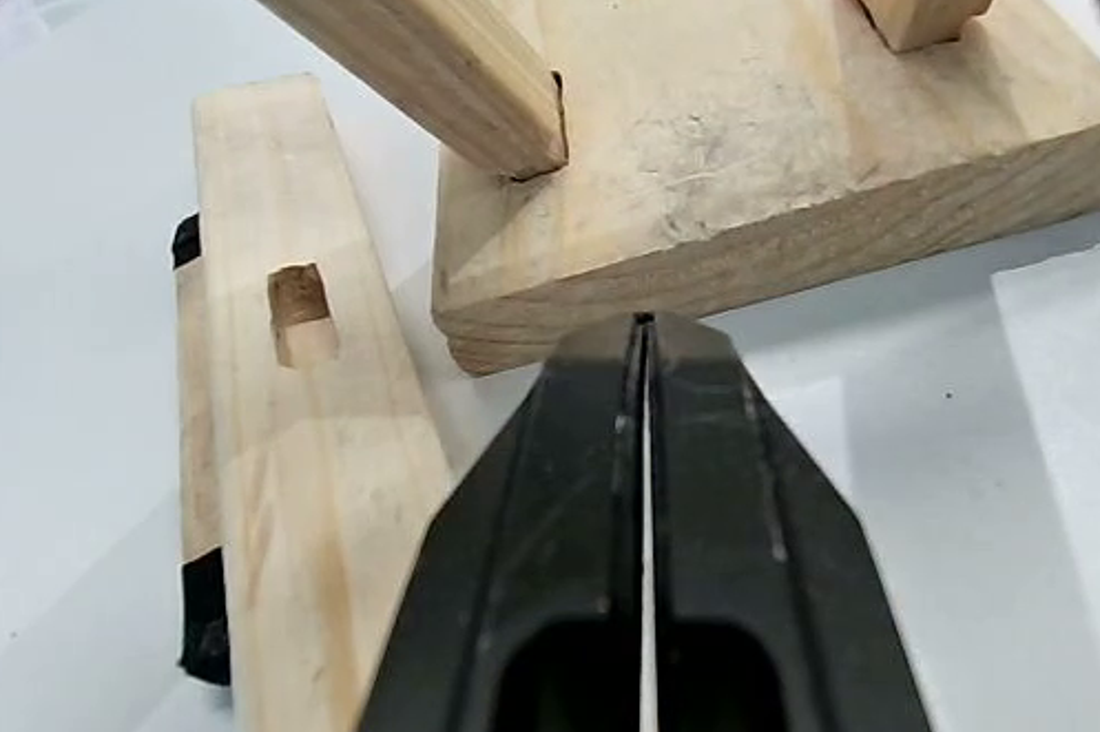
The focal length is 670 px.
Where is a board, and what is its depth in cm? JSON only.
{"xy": [335, 476], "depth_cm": 11.6}
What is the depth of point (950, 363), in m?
0.124
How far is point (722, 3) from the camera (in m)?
0.165
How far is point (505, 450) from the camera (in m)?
0.067
